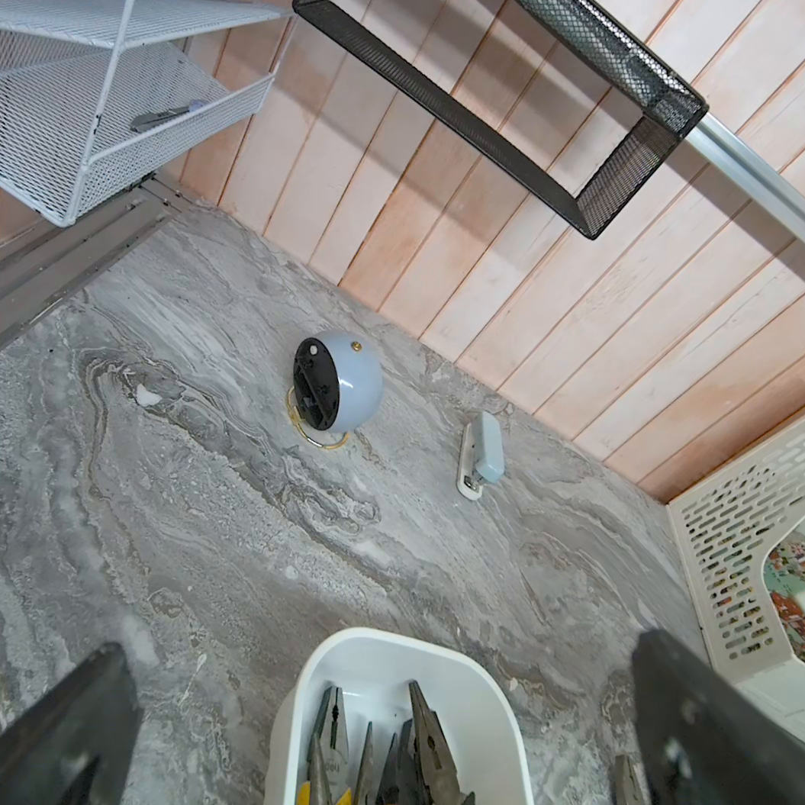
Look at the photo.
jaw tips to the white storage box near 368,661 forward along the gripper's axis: 0.15 m
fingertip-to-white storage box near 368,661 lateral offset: Left by 0.01 m
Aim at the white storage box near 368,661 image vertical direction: Down
